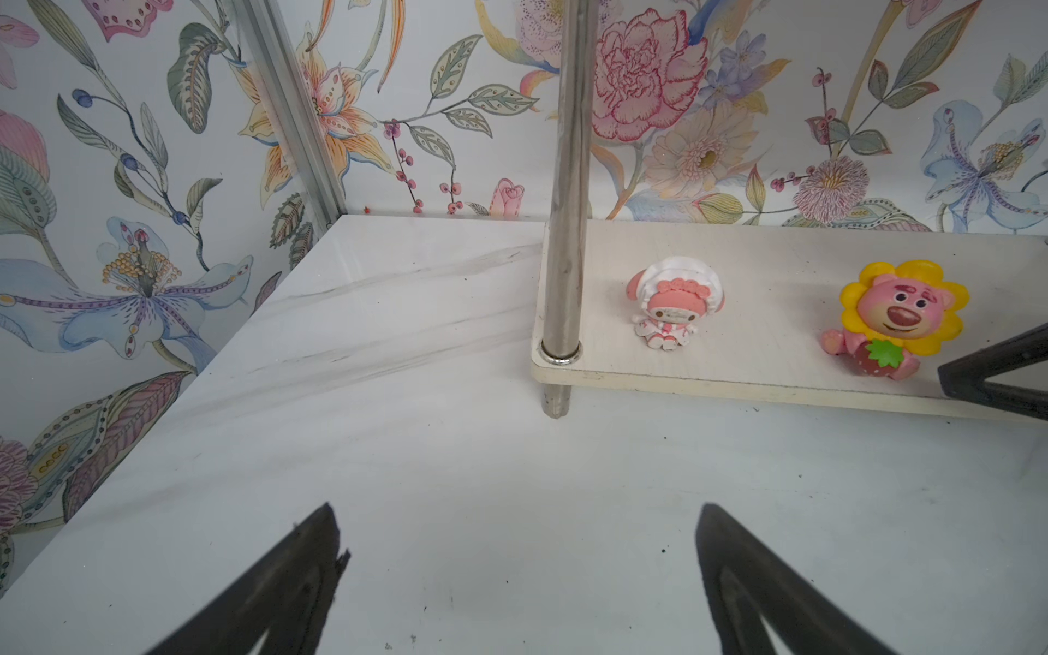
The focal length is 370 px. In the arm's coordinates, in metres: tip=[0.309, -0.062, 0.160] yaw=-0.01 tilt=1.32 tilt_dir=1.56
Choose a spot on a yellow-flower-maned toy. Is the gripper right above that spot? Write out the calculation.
Yellow-flower-maned toy: pixel (899, 317)
Spot straight below the gripper: (521, 650)
Gap right in the image ≈ 0.225 m
Gap up in the image ≈ 0.123 m
Image right, in the arm's axes = (cos(yaw), sin(yaw)) = (cos(-0.01), sin(-0.01)) = (1.000, -0.010)
Image up, in the arm's axes = (-sin(yaw), cos(yaw)) = (0.010, 1.000)
Move = gap right · image right + gap up · image up = 0.225 · (1.000, -0.010) + 0.123 · (0.010, 1.000) = (0.226, 0.121) m
New position = tip + move = (0.309, -0.062) + (0.226, 0.121) = (0.535, 0.059) m
Distance to move = √(0.226² + 0.121²) = 0.256 m
Lined up (within 0.02 m)? 0.256 ≥ 0.02, so no
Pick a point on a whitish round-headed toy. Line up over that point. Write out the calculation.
Whitish round-headed toy: pixel (675, 303)
Spot straight below the gripper: (521, 650)
Gap right in the image ≈ 0.097 m
Gap up in the image ≈ 0.137 m
Image right, in the arm's axes = (cos(yaw), sin(yaw)) = (cos(-0.01), sin(-0.01)) = (1.000, -0.010)
Image up, in the arm's axes = (-sin(yaw), cos(yaw)) = (0.010, 1.000)
Move = gap right · image right + gap up · image up = 0.097 · (1.000, -0.010) + 0.137 · (0.010, 1.000) = (0.098, 0.136) m
New position = tip + move = (0.309, -0.062) + (0.098, 0.136) = (0.407, 0.074) m
Distance to move = √(0.098² + 0.136²) = 0.168 m
Lined up to begin with (within 0.02 m)? 0.168 ≥ 0.02, so no
